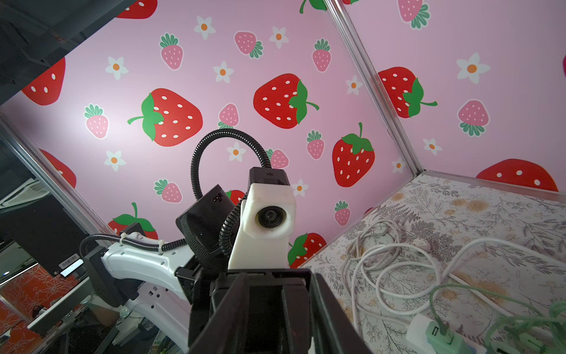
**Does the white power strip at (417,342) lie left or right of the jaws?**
Right.

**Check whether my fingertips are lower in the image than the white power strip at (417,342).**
No.

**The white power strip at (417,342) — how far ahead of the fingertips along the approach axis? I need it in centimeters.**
Something like 11.4 cm.

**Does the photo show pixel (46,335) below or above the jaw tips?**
Pixel (46,335) appears below the jaw tips in the photo.

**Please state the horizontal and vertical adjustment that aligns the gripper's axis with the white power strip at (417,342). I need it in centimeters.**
Go 22.4 cm right and 28.6 cm down.

